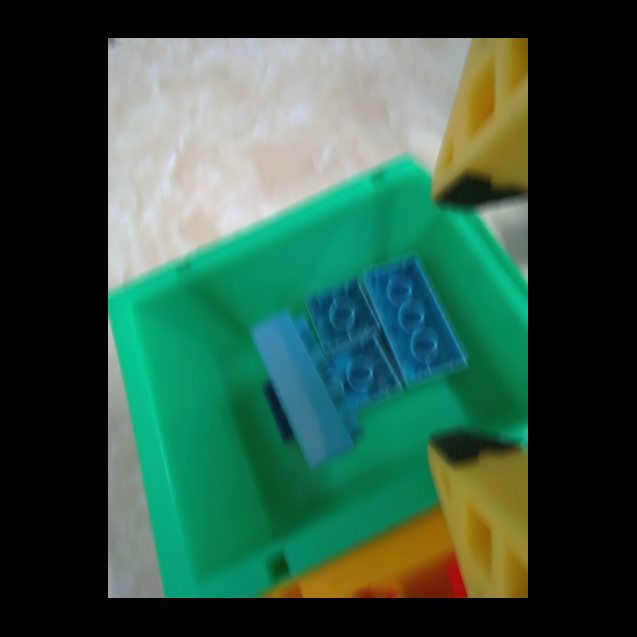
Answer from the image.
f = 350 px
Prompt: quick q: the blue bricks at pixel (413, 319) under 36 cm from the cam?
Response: yep

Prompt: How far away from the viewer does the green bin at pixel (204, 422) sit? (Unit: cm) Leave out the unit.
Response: 15.6

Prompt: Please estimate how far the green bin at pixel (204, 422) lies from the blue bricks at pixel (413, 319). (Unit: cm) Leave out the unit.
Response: 11.3

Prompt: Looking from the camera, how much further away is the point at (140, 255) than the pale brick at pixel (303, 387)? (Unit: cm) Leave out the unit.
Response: 10.3

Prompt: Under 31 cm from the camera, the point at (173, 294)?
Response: yep

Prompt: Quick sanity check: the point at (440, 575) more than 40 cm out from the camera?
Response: nope

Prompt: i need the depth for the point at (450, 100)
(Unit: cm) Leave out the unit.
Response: 25.4

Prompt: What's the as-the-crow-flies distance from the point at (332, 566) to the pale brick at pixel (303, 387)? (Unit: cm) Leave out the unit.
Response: 6.0

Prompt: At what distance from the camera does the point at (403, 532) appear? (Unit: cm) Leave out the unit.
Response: 10.1

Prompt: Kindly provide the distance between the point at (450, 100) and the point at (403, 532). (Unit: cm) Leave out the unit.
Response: 28.5

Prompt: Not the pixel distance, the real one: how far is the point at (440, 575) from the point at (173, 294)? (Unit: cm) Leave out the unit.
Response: 17.2

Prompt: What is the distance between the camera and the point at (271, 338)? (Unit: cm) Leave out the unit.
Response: 14.6

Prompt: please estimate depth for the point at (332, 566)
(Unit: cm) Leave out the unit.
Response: 10.0

